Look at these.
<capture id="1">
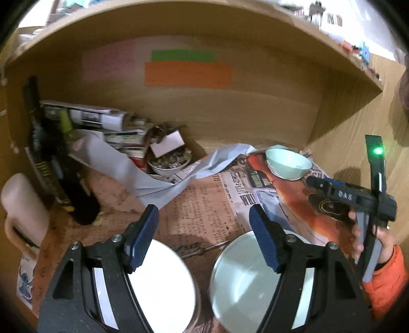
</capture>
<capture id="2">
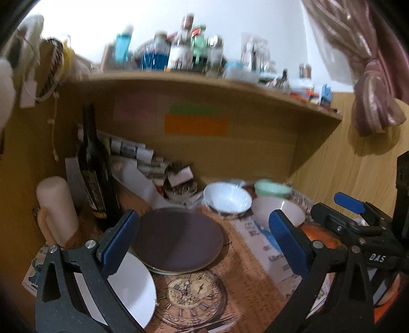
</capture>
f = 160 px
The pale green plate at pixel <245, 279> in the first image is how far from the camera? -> about 189 millimeters
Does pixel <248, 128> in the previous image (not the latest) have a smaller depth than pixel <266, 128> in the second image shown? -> yep
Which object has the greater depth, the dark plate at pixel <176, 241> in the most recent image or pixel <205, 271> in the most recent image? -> the dark plate at pixel <176, 241> in the most recent image
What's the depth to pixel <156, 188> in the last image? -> about 422 millimeters
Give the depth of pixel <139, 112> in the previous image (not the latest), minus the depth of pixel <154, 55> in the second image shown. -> 96 millimeters
